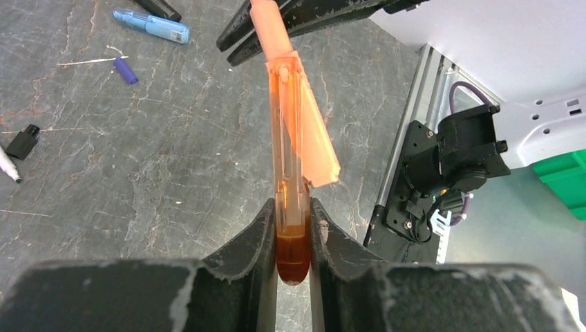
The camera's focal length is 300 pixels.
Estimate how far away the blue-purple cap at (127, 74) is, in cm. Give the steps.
Actual size: about 3.5 cm
Endpoints: (115, 59), (135, 83)
Size in pixels = sqrt((135 - 115)^2 + (83 - 59)^2) = 31 px
Depth = focal length * actual size / size in pixels = 300 * 3.5 / 31 = 33.9 cm
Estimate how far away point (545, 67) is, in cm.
55.5
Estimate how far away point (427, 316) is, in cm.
3.0
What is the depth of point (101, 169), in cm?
30.2
